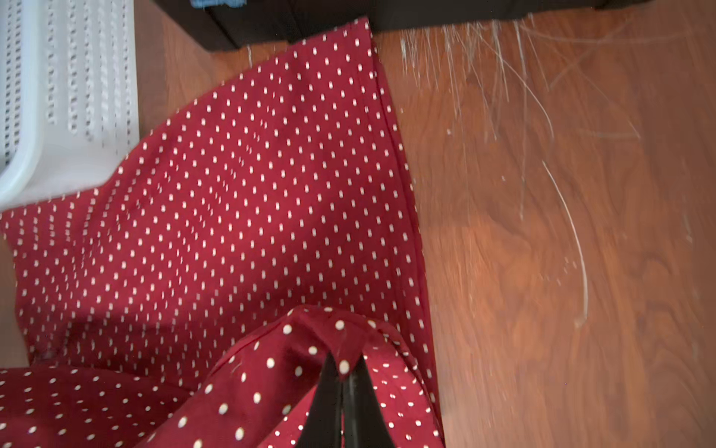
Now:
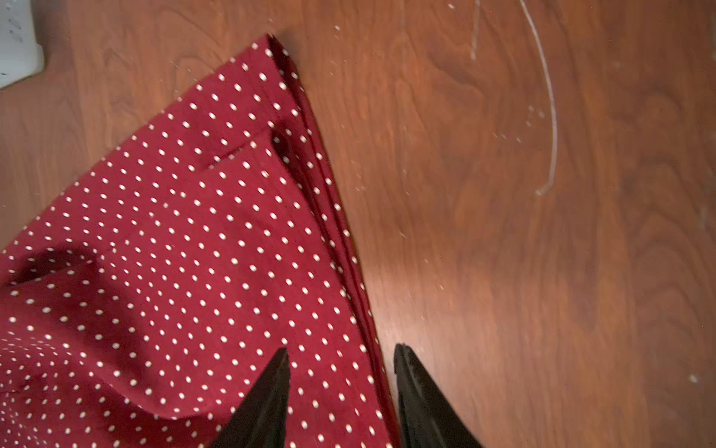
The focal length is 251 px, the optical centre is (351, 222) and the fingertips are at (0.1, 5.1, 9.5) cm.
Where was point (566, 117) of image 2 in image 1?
[592, 269]
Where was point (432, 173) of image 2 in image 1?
[493, 300]
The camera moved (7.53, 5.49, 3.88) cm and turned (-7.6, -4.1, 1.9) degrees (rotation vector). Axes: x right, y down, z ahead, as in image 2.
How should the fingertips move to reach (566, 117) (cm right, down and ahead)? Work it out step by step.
Same point in image 1: (592, 269)
Lens distortion: small, but non-square pixels can throw off triangulation
Depth by eye ≈ 13.5 cm
Right of the camera ≈ 11.6 cm
Down from the camera ≈ -5.3 cm
From the fingertips = (right, down, depth) − fingertips = (11.6, -5.3, 13.5) − (0.1, 5.1, 9.5) = (11.5, -10.4, 4.0) cm
Between the fingers? no
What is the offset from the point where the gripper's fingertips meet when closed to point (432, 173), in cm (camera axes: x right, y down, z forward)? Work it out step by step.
Same point in image 1: (493, 300)
Lens distortion: small, but non-square pixels can throw off triangulation
Depth by eye ≈ 15.1 cm
Right of the camera ≈ 4.9 cm
Down from the camera ≈ -2.7 cm
From the fingertips = (right, down, depth) − fingertips = (4.9, -2.7, 15.1) − (0.1, 5.1, 9.5) = (4.8, -7.8, 5.6) cm
Between the fingers? no
